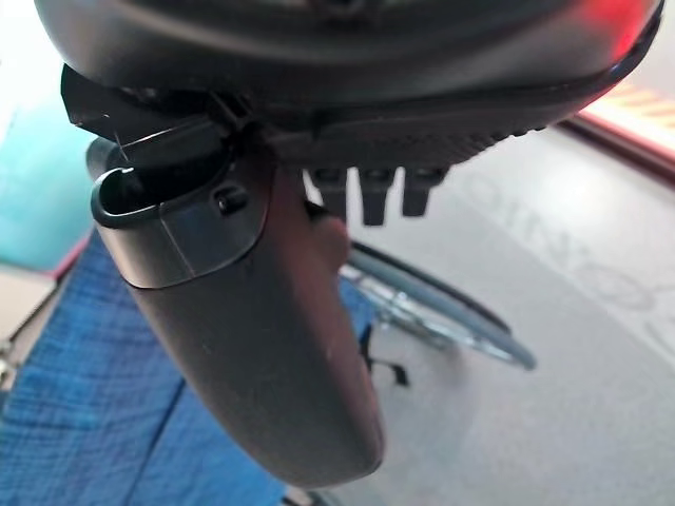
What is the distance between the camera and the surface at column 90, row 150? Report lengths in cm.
7.7 centimetres

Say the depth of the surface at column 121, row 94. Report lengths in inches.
2.0 inches

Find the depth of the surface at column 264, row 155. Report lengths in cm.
6.3 centimetres

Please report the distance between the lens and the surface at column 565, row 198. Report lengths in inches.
26.8 inches

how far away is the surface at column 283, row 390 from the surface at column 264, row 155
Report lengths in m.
0.051 metres

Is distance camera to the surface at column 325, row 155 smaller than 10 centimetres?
yes

